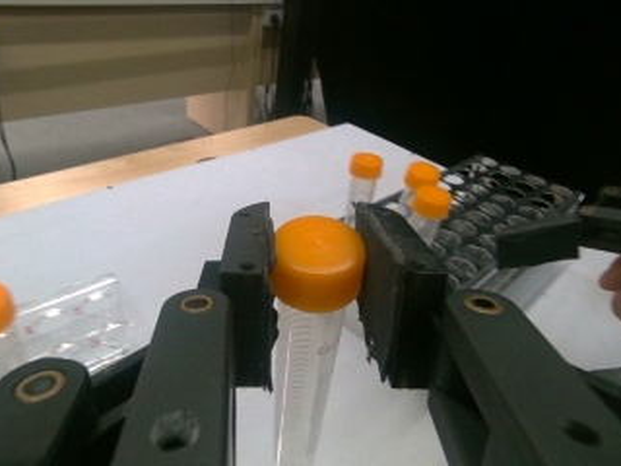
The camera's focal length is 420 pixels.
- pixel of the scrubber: Not found
